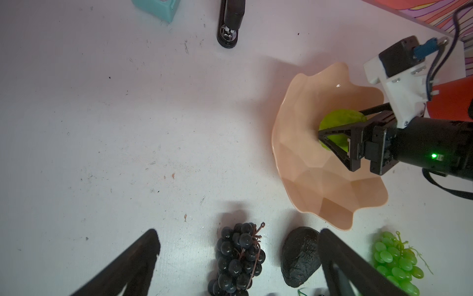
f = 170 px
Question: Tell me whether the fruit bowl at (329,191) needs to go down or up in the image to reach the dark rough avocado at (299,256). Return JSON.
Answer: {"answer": "down"}

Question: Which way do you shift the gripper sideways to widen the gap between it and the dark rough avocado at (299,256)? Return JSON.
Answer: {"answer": "left"}

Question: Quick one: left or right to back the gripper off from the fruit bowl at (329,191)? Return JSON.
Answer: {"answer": "left"}

